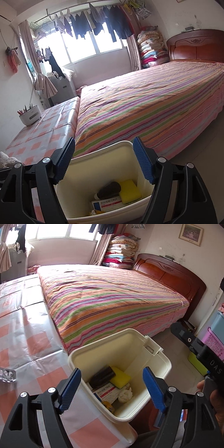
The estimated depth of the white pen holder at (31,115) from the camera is 702 mm.
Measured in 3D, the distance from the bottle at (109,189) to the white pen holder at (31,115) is 829 mm.
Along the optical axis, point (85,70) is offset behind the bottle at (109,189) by 2341 mm.
